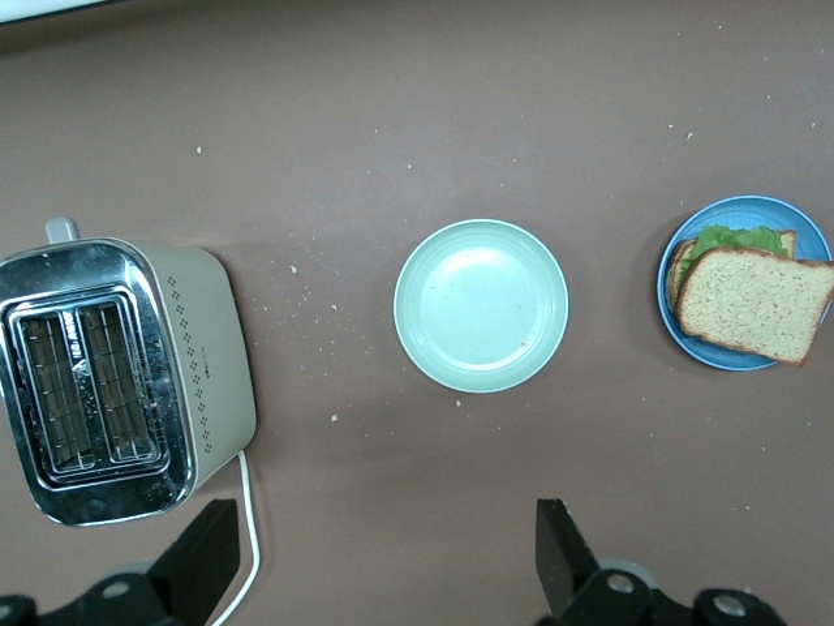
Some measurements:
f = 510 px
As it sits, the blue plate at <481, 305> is 1.9 centimetres tall.
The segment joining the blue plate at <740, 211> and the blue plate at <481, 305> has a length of 31.8 centimetres.
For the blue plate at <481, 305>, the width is 19.9 centimetres.
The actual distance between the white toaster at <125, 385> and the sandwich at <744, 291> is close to 62.7 centimetres.
